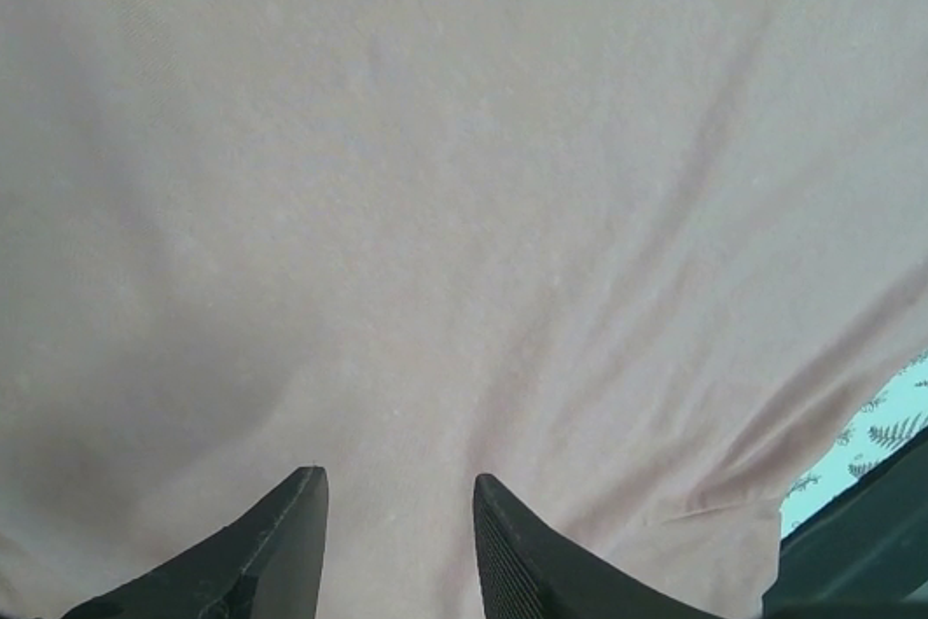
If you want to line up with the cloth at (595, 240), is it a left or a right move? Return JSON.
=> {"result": "right"}
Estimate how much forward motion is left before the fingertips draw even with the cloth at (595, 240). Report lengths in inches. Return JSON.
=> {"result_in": 3.7}
